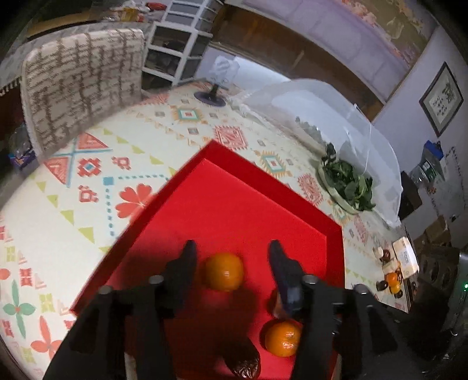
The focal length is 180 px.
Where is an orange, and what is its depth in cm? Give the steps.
Pixel: (224, 275)
Opposite edges: (203, 271), (244, 271)
Apparent size = 244 - 203 = 41 px
Real size ≈ 3.1 cm
Depth = focal length × real size / apparent size = 180 × 3.1 / 41 = 13.6 cm
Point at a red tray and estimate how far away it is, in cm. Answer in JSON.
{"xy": [234, 204], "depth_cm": 21.4}
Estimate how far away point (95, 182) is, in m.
0.150
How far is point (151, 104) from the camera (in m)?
0.272
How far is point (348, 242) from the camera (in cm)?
28.8
